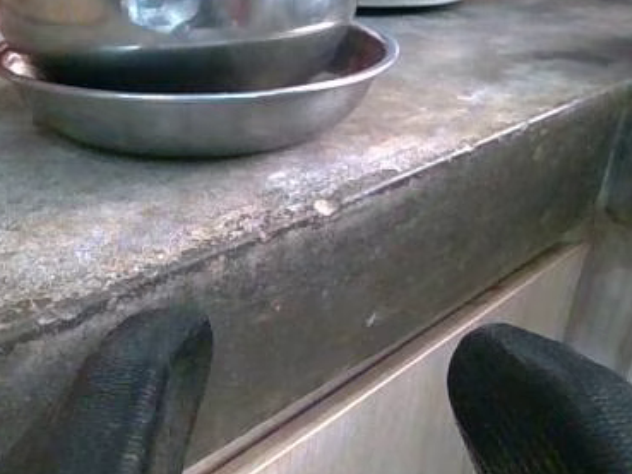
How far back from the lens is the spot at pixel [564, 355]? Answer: 8.6 centimetres.
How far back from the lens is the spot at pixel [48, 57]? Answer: 23.3 centimetres.
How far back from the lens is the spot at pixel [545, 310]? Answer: 38.9 centimetres.
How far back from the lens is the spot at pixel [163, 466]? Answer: 7.1 centimetres.
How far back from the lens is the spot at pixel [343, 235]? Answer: 23.0 centimetres.
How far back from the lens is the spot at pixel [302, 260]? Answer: 21.9 centimetres.
